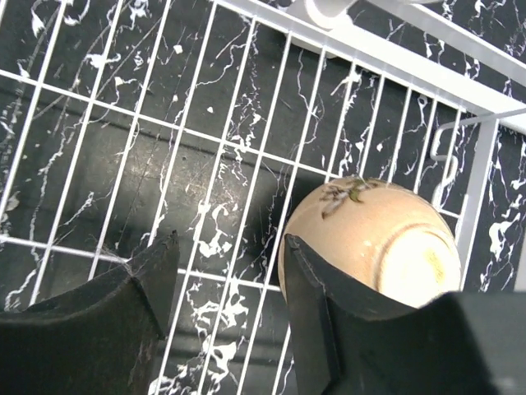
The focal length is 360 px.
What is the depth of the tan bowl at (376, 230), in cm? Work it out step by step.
True span ~ 10.3 cm
Edge pixels: (311, 191), (460, 281)
Apparent span = sqrt((460 - 311)**2 + (281 - 191)**2) = 174 px
Depth = focal length * true span / apparent span = 360 * 10.3 / 174 = 21.3 cm
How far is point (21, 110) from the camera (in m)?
0.226
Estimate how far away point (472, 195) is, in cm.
28.8
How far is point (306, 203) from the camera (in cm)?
23.5
